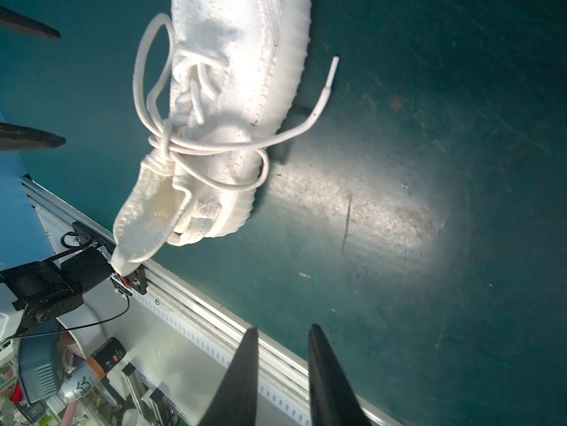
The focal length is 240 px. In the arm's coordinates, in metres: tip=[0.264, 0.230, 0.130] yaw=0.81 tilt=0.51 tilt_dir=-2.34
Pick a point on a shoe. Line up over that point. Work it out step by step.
Shoe: pixel (237, 52)
Spot straight below the gripper: (352, 205)
Offset right in the picture ≈ -0.074 m
Offset up in the picture ≈ 0.097 m
Picture right, in the arm's axes = (cos(yaw), sin(yaw)) = (cos(0.81), sin(0.81)) = (0.689, 0.724)
Picture up, in the arm's axes = (-sin(yaw), cos(yaw)) = (-0.724, 0.689)
Move = offset right * picture right + offset up * picture up = -0.074 * (0.689, 0.724) + 0.097 * (-0.724, 0.689) = (-0.121, 0.013) m
Goal = tip + move = (0.264, 0.230) + (-0.121, 0.013) = (0.143, 0.243) m
Distance to move = sqrt((-0.121)^2 + 0.013^2) = 0.122 m
Lined up to begin with (within 0.02 m)? 0.122 >= 0.02, so no
